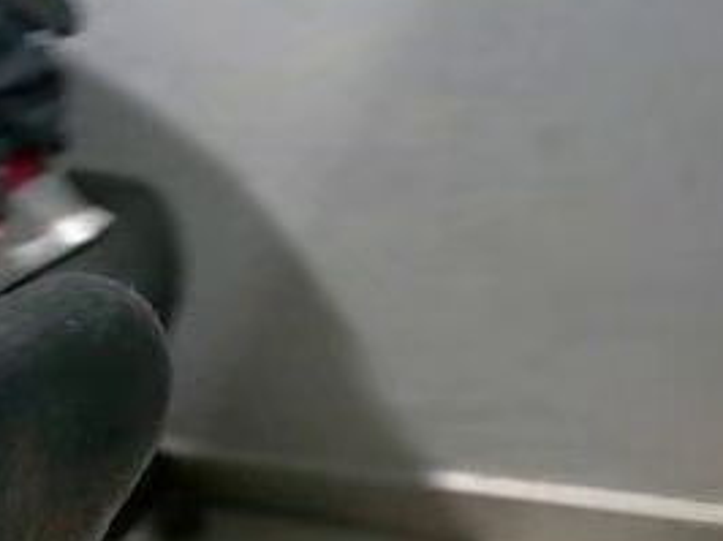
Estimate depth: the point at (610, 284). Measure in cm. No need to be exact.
~81 centimetres

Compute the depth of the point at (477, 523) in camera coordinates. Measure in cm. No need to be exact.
~99 centimetres

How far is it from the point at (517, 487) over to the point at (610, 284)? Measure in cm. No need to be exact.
~23 centimetres

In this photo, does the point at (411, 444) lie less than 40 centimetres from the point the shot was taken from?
No

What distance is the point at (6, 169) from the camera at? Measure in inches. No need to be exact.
~27 inches

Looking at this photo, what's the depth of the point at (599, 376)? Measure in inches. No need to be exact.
~34 inches

